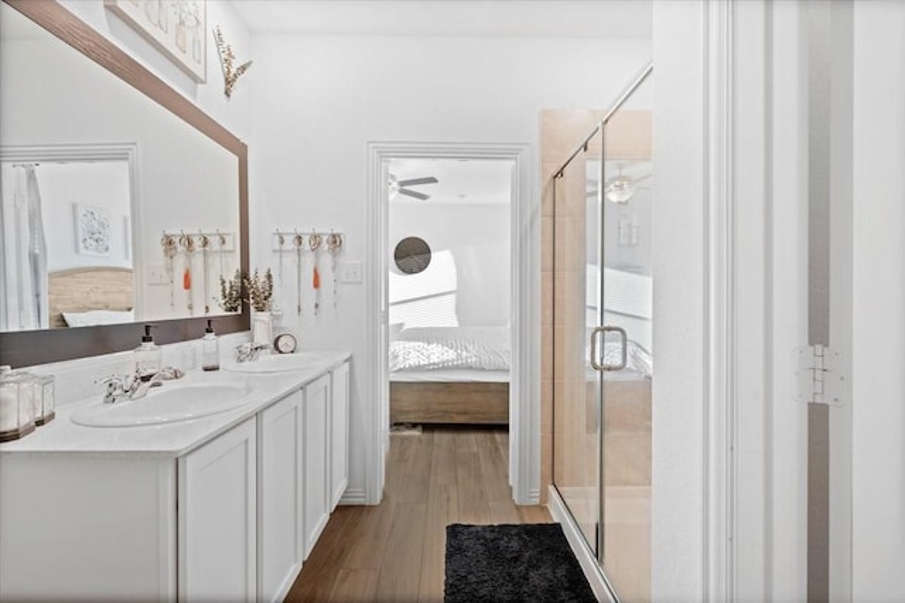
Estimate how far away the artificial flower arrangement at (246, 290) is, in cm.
256.6
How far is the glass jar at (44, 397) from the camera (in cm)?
114.8
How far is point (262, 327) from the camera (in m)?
2.54
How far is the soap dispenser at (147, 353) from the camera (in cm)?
156.2
